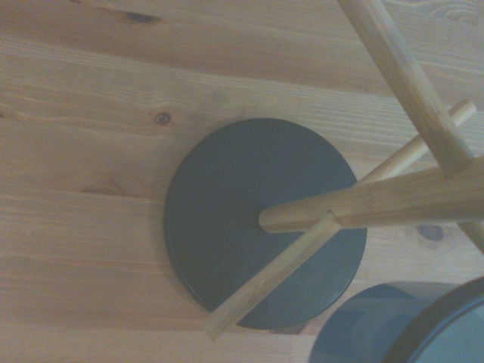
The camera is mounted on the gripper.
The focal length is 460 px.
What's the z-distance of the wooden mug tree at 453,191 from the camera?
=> 5.6 inches
